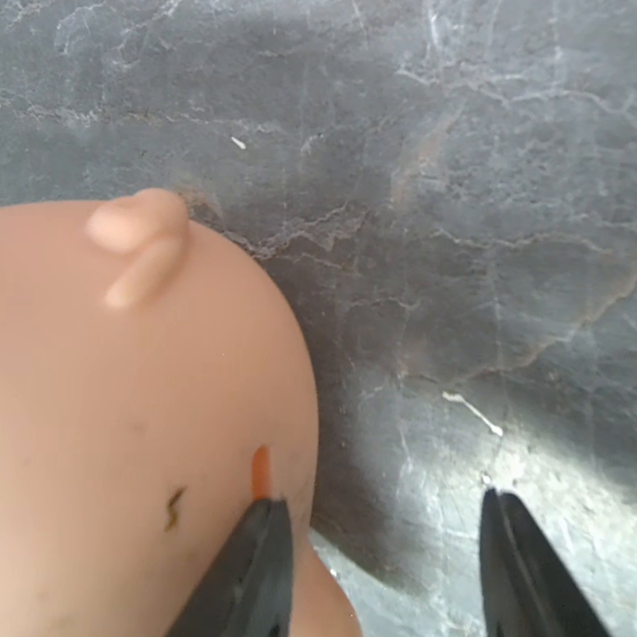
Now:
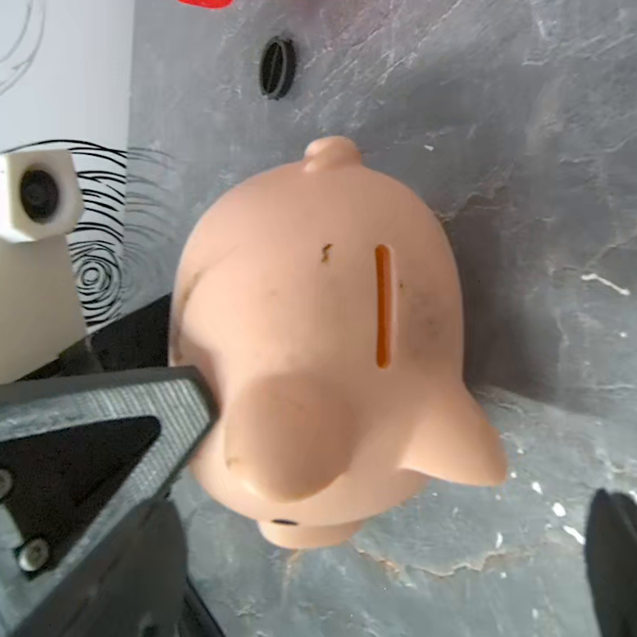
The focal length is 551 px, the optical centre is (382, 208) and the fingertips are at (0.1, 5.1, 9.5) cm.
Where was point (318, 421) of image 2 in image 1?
out of view
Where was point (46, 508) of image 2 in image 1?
out of view
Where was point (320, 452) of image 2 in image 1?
out of view
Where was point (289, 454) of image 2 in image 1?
out of view
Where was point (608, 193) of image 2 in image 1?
[497, 301]
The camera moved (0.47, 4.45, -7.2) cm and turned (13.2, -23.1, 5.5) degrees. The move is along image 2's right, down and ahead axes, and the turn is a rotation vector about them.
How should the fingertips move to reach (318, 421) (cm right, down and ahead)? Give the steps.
Same point in image 1: out of view, so can't triangulate
Estimated depth ≈ 13.7 cm
Right of the camera ≈ -1.6 cm
Down from the camera ≈ 4.9 cm
From the fingertips = (right, down, depth) - fingertips = (-1.6, 4.9, 13.7) - (0.1, 5.1, 9.5) = (-1.7, -0.2, 4.2) cm
Would the fingertips close on that exact spot? no
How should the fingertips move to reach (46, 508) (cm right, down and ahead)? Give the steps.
Same point in image 1: out of view, so can't triangulate
Estimated depth ≈ 15.8 cm
Right of the camera ≈ -9.7 cm
Down from the camera ≈ 8.0 cm
From the fingertips = (right, down, depth) - fingertips = (-9.7, 8.0, 15.8) - (0.1, 5.1, 9.5) = (-9.8, 2.9, 6.3) cm
Would the fingertips close on that exact spot? no
